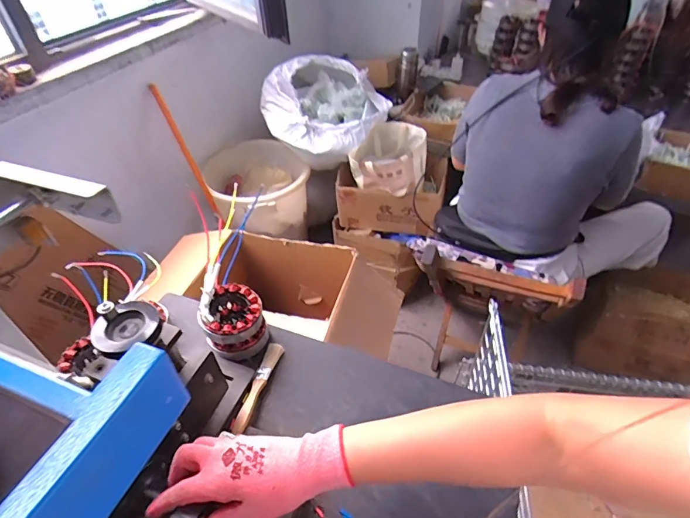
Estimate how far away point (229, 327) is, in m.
0.581
